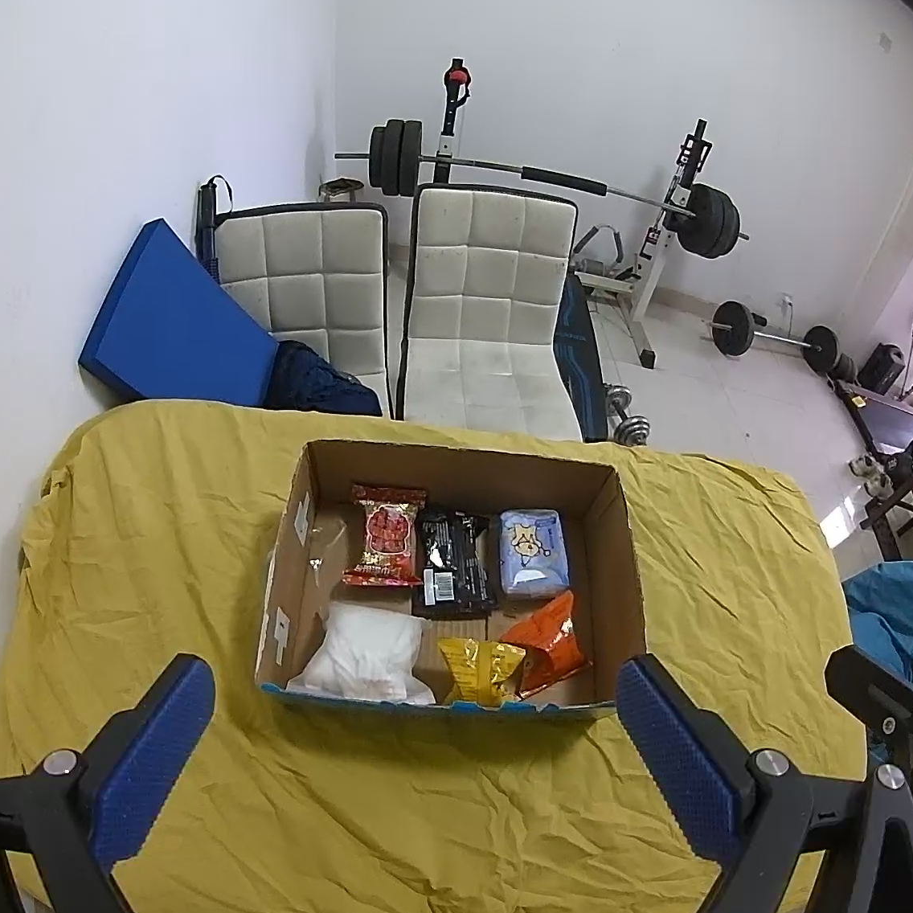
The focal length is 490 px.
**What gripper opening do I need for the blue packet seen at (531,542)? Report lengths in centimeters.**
7.4 cm.

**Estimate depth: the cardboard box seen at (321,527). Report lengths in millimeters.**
563 mm.

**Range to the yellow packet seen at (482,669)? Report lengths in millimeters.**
438 mm.

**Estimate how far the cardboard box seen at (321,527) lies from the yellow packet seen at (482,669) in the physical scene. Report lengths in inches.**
9.7 in.

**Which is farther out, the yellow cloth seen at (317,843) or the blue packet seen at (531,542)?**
The blue packet.

